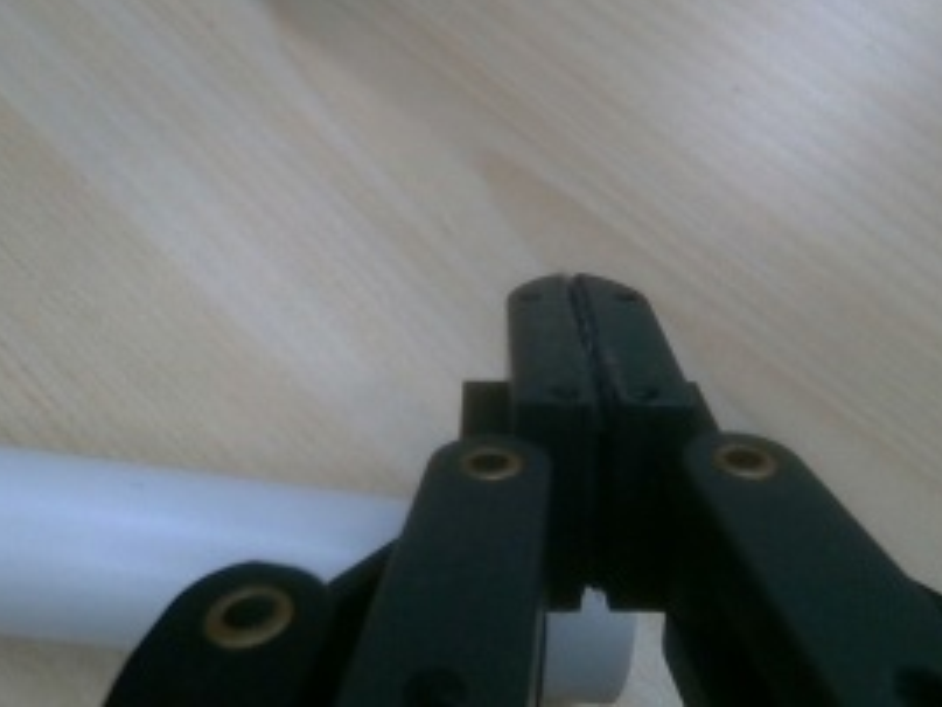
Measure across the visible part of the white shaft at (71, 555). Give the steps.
Actual span: about 2.4 cm
Edge pixels: (61, 638), (83, 461)
Span in pixels = sqrt((83 - 61)^2 + (638 - 461)^2) = 178 px
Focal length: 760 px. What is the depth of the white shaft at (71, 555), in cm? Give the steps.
Distance from the camera = focal length * actual span / span in pixels = 760 * 2.4 / 178 = 10.2 cm
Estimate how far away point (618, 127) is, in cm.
18.5
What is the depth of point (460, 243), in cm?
16.3
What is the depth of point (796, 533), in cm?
6.0
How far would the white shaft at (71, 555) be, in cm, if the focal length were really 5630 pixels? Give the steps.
Distance from the camera = focal length * actual span / span in pixels = 5630 * 2.4 / 178 = 75.9 cm
